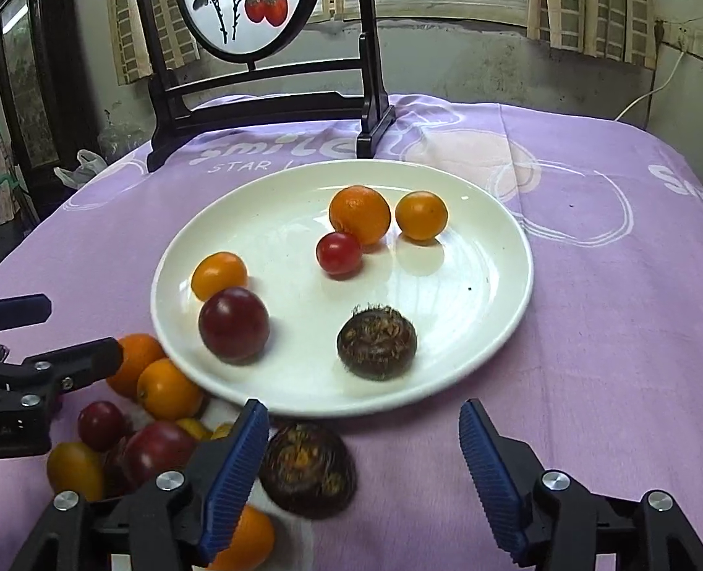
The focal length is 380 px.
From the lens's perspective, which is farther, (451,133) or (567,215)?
(451,133)

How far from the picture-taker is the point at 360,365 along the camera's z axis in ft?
0.62

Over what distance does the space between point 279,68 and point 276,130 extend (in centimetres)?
10.3

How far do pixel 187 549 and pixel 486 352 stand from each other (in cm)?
15.1

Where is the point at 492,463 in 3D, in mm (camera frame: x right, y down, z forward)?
(36, 45, 84)

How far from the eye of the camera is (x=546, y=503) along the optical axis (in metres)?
0.07

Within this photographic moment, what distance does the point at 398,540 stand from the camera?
139 millimetres

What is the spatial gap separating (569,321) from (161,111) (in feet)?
2.02

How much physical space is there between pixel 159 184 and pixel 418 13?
0.84 m

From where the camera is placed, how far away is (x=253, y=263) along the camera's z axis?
0.29 meters

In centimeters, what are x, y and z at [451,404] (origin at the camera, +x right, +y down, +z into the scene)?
(5.2, 6.2, 18.8)

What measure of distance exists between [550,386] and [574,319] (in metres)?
0.06

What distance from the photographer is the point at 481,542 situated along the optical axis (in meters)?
0.13

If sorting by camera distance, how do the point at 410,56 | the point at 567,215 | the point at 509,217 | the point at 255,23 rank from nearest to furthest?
the point at 509,217, the point at 567,215, the point at 255,23, the point at 410,56

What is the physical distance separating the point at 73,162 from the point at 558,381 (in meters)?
1.74

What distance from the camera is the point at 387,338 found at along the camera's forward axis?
189 millimetres

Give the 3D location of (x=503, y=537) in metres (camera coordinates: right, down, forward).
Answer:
(0.035, 0.058, 0.069)

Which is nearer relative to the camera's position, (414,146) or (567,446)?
(567,446)

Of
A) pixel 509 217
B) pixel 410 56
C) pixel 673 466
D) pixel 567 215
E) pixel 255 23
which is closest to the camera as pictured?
pixel 673 466

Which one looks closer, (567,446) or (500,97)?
(567,446)

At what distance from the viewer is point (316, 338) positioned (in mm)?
226

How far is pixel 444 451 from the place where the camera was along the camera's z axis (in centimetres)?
16.9

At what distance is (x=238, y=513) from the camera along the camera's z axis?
8.3 centimetres
